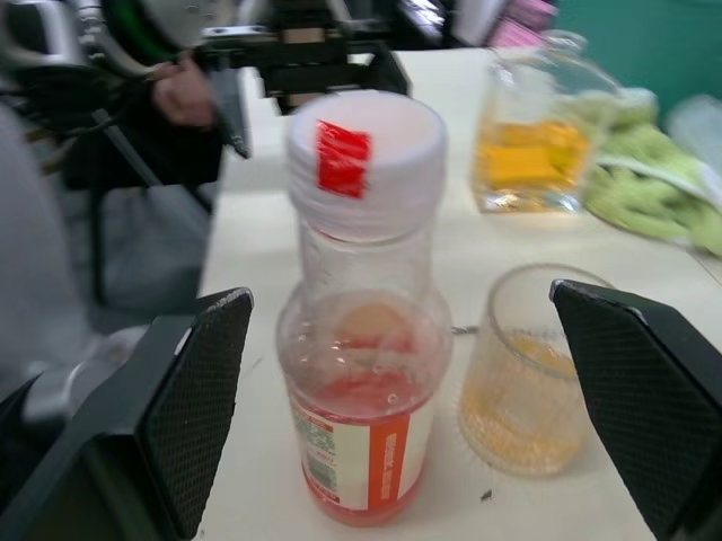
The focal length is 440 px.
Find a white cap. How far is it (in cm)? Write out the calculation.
Position in the image: (404, 179)
Endpoints: (288, 165), (445, 165)
Apparent span = 445 - 288 = 157 px
Real span ≈ 3.5 cm
Depth = focal length × real span / apparent span = 440 × 3.5 / 157 = 9.8 cm
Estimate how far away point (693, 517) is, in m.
0.063
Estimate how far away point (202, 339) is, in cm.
7.3
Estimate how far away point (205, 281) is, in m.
0.328
